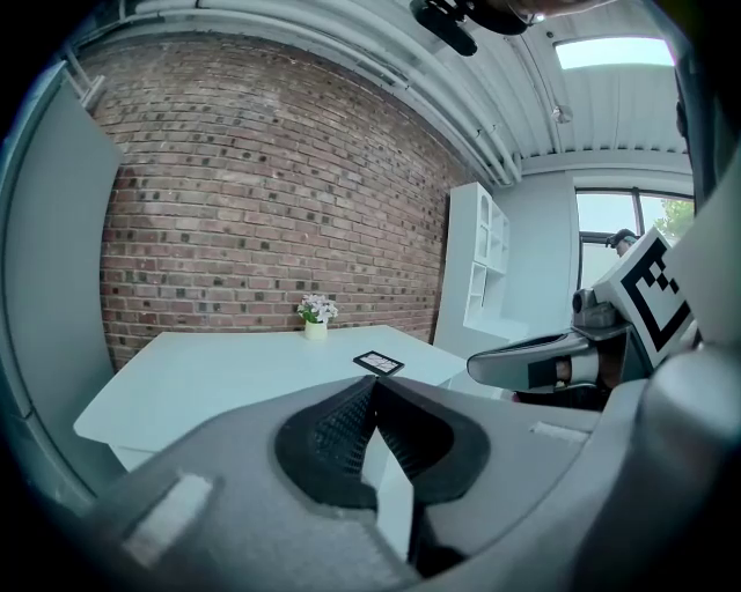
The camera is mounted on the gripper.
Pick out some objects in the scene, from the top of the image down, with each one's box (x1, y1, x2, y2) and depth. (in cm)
1. white shelf cabinet: [434, 183, 527, 397], 133.7 cm
2. potted flower plant: [298, 294, 338, 340], 71.5 cm

